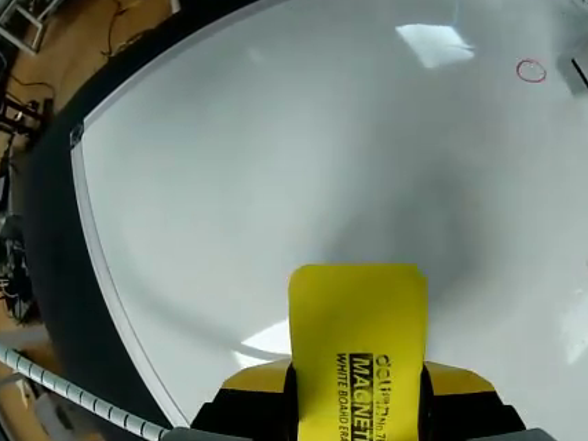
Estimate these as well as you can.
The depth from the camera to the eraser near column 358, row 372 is 8.6 cm.
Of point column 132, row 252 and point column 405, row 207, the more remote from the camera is point column 132, row 252.
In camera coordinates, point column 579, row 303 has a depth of 12.9 cm.
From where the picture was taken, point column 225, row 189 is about 18.0 cm away.
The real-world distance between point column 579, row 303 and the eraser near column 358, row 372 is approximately 19.1 cm.
